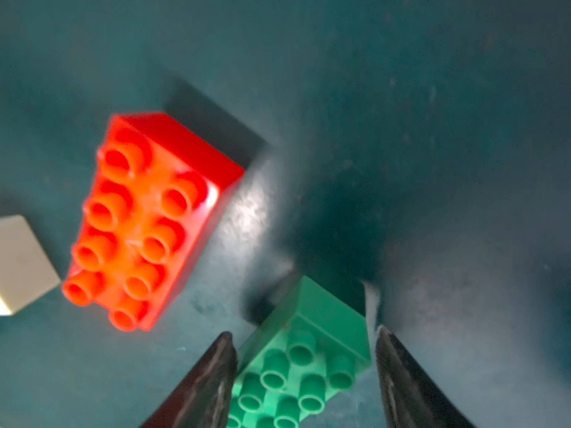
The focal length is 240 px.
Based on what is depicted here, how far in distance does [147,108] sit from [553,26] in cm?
12.3

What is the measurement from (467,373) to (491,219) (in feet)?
0.230

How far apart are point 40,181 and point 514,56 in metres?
0.171

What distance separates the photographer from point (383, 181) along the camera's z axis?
0.081 meters

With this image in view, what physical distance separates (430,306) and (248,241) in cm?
7.8

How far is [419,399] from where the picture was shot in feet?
0.209

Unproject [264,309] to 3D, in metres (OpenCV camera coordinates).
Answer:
(-0.009, 0.040, 0.109)

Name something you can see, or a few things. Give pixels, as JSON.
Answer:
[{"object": "green brick", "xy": [297, 356]}]

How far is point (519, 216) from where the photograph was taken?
7.8 centimetres

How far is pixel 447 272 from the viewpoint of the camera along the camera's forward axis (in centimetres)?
8.9

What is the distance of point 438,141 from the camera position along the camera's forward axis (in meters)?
0.074

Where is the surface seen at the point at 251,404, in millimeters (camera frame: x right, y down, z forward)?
(-12, 64, 88)

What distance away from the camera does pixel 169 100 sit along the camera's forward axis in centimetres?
8.3

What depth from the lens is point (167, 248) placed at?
0.070m

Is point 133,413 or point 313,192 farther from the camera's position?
point 133,413

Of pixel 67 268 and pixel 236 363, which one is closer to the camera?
pixel 236 363

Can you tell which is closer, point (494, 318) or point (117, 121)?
point (117, 121)

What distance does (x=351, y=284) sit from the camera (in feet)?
0.319
